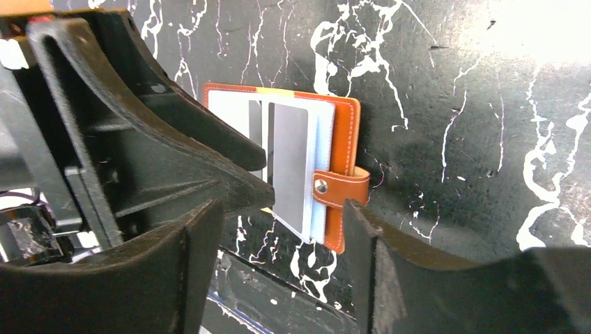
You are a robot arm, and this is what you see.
Out of the surface at (204, 295) and the surface at (282, 299), which one is the farther away?
Answer:
surface at (282, 299)
How far back from the lens is the surface at (410, 65) in m? Number only.
Answer:
0.178
Ranking the surface at (396, 68) and the surface at (222, 237) by distance from the camera, which comes out farther?
Answer:
surface at (222, 237)
Estimate the real-world distance between the surface at (383, 149) and the surface at (396, 68). Report lengths in m. Number only.
Answer:
0.051
How far does the surface at (222, 237) sit from the surface at (410, 65) in m? Number only.
Answer:
0.233
How far away from the viewer does the surface at (412, 282) sit in m? Number only.
Answer:
0.062
Less than 0.084 meters from the camera: is that where the surface at (383, 149) is? Return a boolean.
Answer:
false
